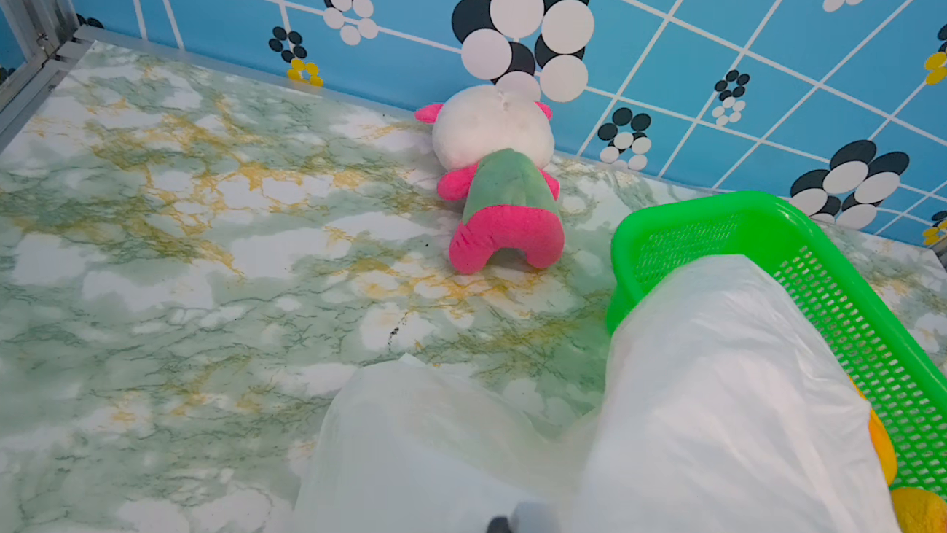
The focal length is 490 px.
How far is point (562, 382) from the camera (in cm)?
42.4
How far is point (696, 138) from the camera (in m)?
0.618
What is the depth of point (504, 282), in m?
0.464
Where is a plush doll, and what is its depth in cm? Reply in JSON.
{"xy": [492, 133], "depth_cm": 45.8}
